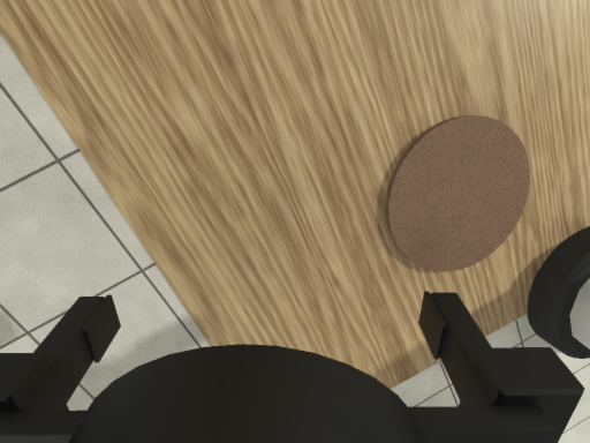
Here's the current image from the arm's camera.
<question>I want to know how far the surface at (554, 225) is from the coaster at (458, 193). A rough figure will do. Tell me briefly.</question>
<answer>Estimated: 80 mm.</answer>
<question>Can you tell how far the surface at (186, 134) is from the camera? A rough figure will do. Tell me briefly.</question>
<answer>155 mm from the camera.</answer>
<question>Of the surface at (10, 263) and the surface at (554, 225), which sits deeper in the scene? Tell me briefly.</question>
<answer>The surface at (554, 225) is more distant.</answer>
